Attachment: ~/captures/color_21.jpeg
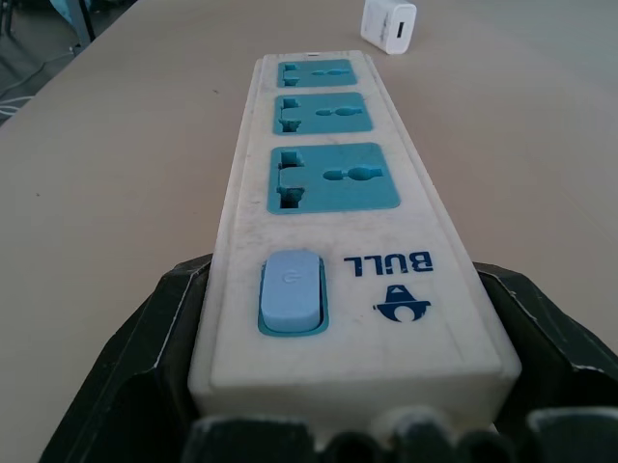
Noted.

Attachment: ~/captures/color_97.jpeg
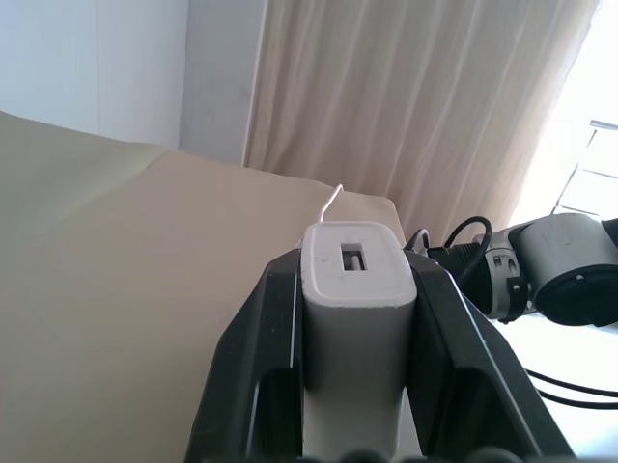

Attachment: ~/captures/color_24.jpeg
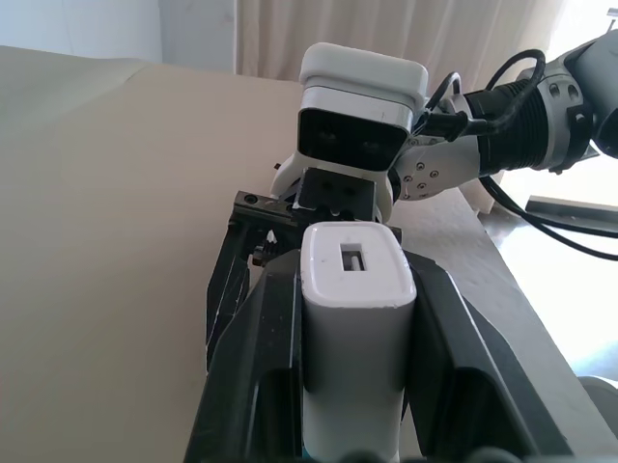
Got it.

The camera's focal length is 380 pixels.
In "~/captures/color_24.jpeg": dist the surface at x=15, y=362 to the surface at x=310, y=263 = 0.17 m
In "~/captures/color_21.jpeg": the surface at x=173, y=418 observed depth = 0.06 m
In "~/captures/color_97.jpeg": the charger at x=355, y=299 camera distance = 0.07 m
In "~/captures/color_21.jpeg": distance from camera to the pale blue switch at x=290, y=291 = 0.07 m
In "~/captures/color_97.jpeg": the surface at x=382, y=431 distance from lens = 0.08 m
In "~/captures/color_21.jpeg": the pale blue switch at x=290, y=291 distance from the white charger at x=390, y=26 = 0.26 m
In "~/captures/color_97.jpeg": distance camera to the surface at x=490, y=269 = 0.28 m
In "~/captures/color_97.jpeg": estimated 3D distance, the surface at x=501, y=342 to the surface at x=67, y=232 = 0.45 m
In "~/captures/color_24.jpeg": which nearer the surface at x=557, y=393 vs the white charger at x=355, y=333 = the white charger at x=355, y=333
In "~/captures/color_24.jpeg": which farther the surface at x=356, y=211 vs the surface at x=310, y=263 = the surface at x=356, y=211
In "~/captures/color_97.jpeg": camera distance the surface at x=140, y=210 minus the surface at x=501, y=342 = 0.42 m
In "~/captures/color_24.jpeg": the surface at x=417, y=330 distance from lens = 0.07 m
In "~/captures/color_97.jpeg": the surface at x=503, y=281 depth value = 0.28 m
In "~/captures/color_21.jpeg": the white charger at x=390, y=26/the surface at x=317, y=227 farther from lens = the white charger at x=390, y=26
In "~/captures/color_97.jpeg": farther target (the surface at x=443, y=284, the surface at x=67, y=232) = the surface at x=67, y=232
